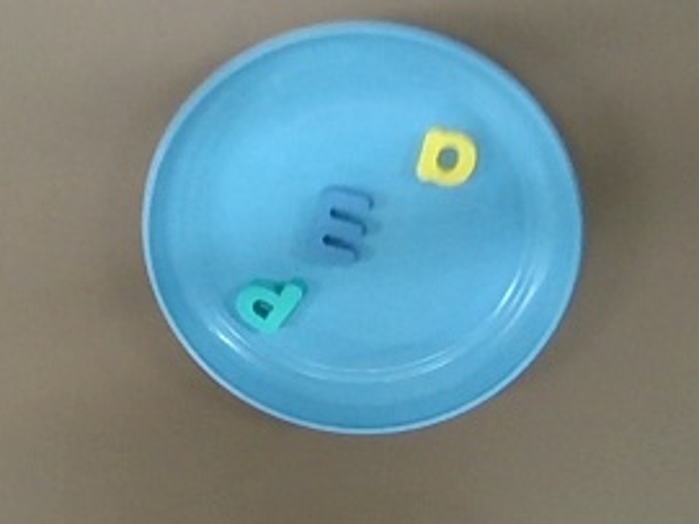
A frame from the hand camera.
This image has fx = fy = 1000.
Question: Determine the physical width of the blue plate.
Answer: 19.5 cm

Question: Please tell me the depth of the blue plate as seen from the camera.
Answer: 45.8 cm

